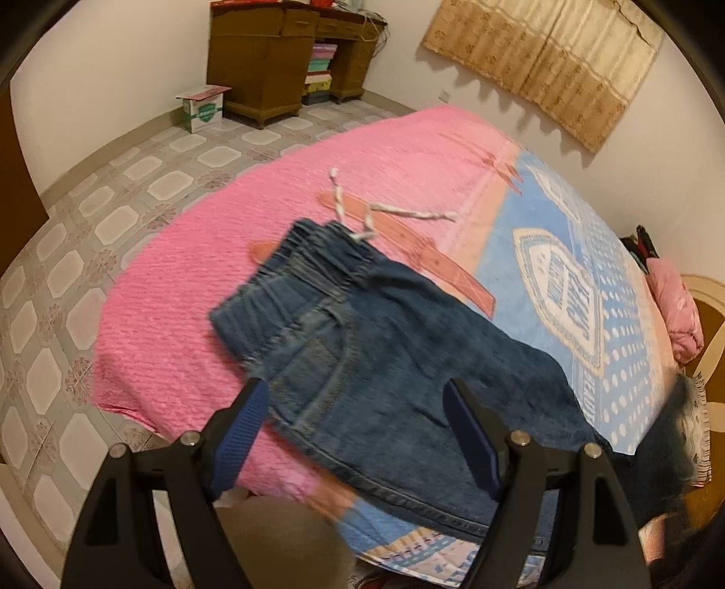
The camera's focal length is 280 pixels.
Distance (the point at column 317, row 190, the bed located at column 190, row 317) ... 9 inches
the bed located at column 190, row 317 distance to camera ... 9 inches
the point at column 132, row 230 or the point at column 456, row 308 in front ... the point at column 456, row 308
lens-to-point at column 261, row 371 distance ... 8 inches
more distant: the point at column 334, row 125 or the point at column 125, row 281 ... the point at column 334, row 125
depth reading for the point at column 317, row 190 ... 14 inches
